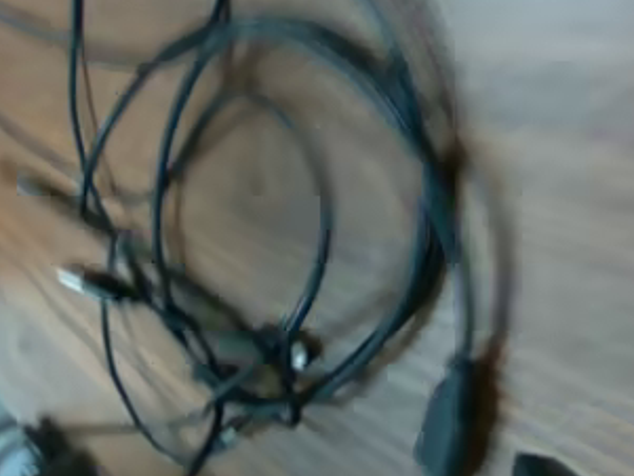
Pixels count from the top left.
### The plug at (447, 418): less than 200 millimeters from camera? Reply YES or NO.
YES.

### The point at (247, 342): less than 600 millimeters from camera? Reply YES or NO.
YES.

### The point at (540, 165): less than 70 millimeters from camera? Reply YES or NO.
NO.

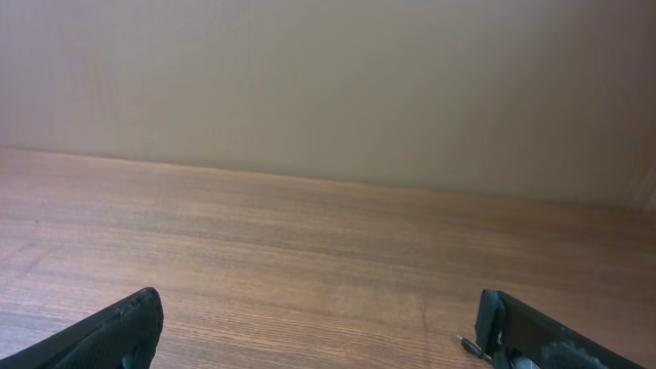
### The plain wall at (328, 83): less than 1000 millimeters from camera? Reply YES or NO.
YES.

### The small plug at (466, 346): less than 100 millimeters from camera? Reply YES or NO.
NO.

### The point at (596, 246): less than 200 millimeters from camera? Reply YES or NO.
NO.

